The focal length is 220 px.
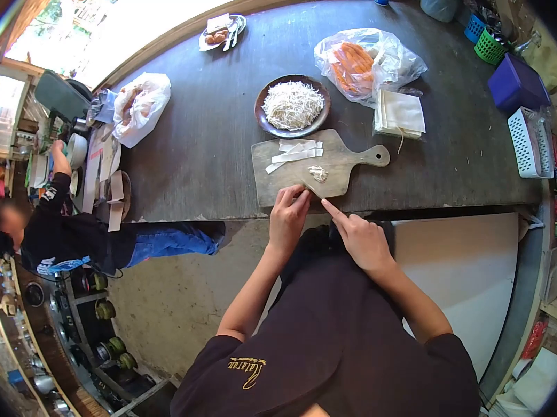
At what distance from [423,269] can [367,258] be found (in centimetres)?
29.5

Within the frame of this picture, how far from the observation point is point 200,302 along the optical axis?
1.665m

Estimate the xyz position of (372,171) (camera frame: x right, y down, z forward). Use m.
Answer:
(0.212, -0.086, 0.448)

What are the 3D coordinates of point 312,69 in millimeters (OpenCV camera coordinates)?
(93, -384, 494)

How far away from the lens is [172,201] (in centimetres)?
60.0

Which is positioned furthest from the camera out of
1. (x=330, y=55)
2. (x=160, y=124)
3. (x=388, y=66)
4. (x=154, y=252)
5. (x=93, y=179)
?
(x=154, y=252)

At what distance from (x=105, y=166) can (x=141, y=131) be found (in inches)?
11.92

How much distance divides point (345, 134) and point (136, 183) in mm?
713

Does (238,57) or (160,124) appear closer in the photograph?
(238,57)

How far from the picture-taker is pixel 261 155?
0.508 m

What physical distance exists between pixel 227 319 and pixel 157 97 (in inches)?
26.43

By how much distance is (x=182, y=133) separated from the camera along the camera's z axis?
0.597 meters

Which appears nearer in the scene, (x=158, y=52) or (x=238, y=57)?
(x=238, y=57)

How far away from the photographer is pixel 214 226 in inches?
62.30

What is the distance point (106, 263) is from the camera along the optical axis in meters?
0.730

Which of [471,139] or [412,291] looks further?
[471,139]

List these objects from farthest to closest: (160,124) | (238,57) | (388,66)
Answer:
1. (160,124)
2. (238,57)
3. (388,66)

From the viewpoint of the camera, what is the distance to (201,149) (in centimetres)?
57.7

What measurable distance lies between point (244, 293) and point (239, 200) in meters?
0.232

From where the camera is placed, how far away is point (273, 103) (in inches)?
19.46

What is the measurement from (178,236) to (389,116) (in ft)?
4.077

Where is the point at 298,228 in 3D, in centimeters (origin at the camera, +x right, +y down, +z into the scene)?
(4.1, 4.0, 44.2)

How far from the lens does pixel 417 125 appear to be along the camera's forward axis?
1.263 ft
